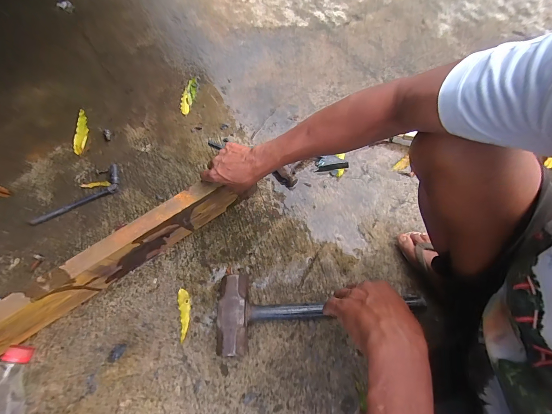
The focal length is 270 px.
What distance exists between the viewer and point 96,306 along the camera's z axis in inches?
24.27

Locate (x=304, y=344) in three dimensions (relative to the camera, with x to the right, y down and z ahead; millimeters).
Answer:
(61, 294, 571)

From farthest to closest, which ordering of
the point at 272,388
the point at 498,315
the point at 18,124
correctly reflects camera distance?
the point at 18,124 > the point at 272,388 > the point at 498,315

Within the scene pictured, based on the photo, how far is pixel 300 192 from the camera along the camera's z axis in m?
0.730

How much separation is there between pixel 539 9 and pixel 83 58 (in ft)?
5.568

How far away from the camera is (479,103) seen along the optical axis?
0.809 ft

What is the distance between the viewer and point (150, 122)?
2.792 ft

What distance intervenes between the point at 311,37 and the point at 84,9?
95.1 centimetres

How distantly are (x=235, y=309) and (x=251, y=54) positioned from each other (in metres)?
0.873

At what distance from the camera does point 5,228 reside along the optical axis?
69.7 cm

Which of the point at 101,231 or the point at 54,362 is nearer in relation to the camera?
the point at 54,362

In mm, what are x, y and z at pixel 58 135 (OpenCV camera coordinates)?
(-670, -221, 834)

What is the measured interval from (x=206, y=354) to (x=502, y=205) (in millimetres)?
585

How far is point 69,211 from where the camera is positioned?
2.343ft

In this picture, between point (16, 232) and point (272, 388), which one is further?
point (16, 232)

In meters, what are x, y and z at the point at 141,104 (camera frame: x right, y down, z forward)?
(-0.441, -0.338, 0.884)

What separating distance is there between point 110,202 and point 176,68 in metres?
0.540

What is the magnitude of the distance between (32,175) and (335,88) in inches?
37.64

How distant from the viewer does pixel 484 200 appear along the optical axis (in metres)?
0.318

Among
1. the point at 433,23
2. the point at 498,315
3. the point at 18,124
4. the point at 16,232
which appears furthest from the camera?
the point at 433,23

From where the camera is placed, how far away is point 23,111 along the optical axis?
0.879m

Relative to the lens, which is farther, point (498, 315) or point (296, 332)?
point (296, 332)

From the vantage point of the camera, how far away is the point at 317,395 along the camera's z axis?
0.528 meters
